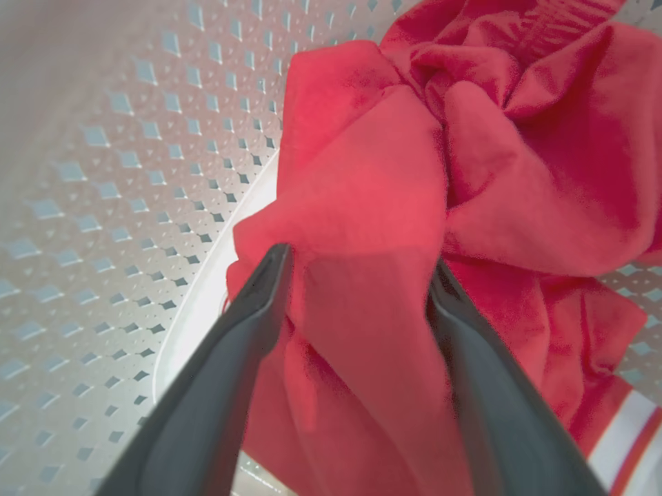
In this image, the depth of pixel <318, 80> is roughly fifteen centimetres.
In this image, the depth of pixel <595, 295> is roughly thirteen centimetres.
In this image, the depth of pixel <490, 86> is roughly eleven centimetres.
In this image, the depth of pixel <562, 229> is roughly ten centimetres.
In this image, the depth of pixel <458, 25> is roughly fourteen centimetres.
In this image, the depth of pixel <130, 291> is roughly thirteen centimetres.
